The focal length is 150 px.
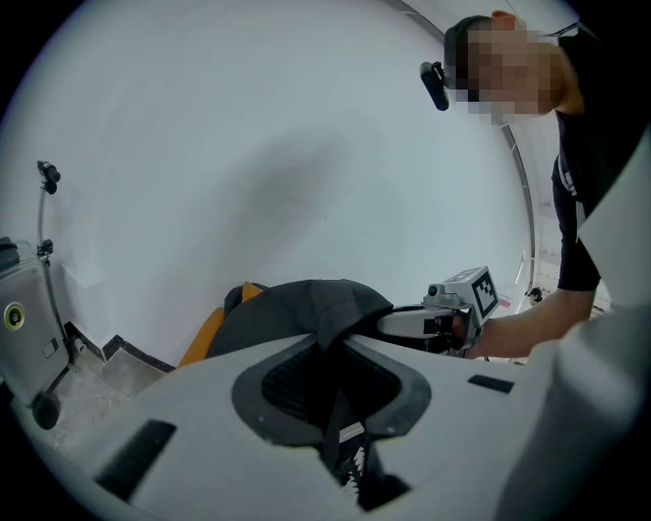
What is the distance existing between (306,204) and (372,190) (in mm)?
245

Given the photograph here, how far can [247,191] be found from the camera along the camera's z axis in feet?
1.278

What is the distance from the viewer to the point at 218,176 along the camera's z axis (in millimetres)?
350

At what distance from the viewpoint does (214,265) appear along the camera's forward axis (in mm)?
395

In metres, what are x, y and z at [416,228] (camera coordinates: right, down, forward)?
(0.391, -0.138, 0.602)

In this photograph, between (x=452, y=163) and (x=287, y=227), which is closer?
(x=287, y=227)

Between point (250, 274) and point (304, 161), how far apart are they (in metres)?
0.384

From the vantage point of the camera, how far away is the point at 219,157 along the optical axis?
336 mm

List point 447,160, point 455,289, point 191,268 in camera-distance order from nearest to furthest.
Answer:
point 455,289, point 191,268, point 447,160

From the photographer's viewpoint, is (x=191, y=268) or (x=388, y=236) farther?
(x=388, y=236)

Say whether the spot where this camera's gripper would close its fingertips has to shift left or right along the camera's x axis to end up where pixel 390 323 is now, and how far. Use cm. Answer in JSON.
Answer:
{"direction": "right", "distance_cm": 7.5}

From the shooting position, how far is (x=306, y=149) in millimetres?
412

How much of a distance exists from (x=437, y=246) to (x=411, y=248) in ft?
0.650

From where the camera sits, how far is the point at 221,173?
13.81 inches

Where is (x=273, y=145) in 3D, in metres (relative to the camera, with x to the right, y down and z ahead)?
(-0.158, -0.342, 0.378)

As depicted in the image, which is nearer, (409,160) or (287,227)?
(287,227)

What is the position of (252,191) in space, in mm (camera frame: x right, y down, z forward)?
(-211, -197, 394)

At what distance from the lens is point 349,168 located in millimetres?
465

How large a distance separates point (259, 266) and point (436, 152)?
915mm

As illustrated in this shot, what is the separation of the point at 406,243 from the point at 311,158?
488 millimetres

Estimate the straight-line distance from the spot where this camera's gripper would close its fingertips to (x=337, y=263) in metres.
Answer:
0.416

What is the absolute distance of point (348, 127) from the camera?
42.7 cm

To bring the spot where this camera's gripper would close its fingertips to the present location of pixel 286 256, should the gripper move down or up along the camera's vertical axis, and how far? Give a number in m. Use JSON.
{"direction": "up", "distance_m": 0.063}

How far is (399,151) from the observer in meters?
0.500

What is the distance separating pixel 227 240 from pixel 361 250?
43.9cm

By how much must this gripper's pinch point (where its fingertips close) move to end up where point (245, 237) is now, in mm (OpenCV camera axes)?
(-244, -119, 306)

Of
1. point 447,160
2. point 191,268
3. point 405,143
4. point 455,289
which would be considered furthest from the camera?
point 447,160
